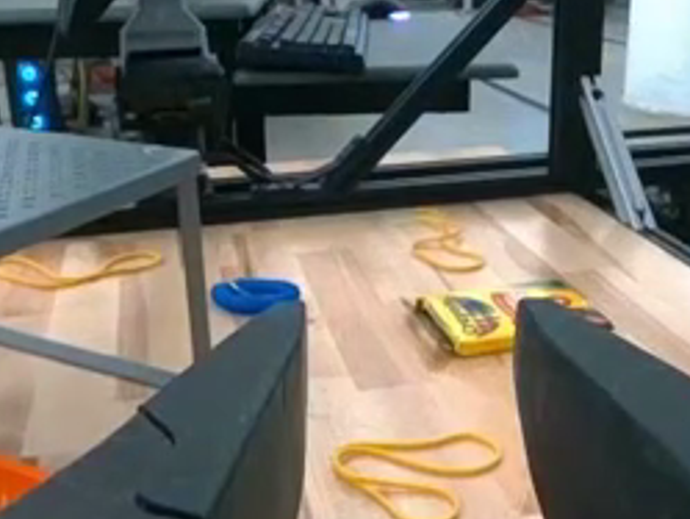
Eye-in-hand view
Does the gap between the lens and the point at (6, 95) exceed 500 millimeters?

Yes

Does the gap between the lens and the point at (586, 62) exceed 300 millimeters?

Yes

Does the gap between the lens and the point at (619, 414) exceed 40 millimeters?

Yes

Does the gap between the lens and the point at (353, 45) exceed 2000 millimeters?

No

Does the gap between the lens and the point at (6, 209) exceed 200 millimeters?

Yes

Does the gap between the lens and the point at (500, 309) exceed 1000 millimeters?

No

